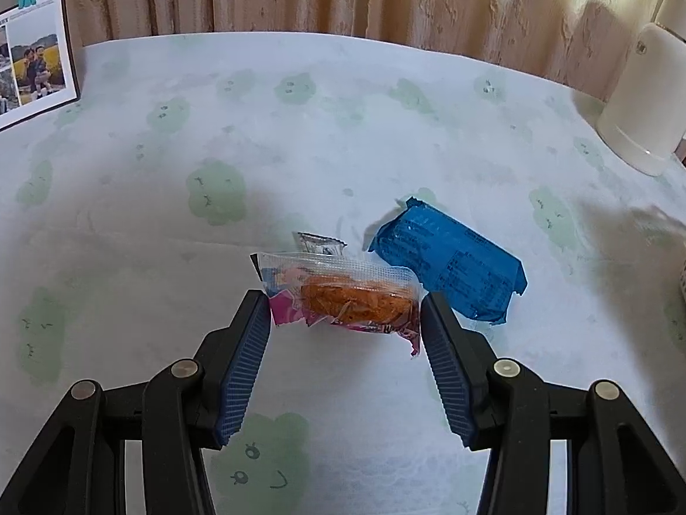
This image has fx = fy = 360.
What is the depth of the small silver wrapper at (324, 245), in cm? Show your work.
Real span ≈ 3.1 cm
Edge pixels: (297, 241), (344, 248)
Span in pixels = √((344 - 297)² + (248 - 241)²) = 48 px
Depth = focal length · real span / span in pixels = 360 · 3.1 / 48 = 23.2 cm
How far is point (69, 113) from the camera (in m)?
0.311
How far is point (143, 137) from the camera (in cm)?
28.9
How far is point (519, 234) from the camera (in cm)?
25.4
